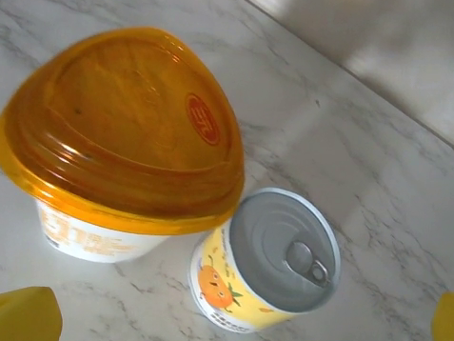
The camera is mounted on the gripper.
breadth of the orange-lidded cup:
8.9 centimetres
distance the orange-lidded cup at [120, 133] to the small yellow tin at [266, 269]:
10.3 centimetres
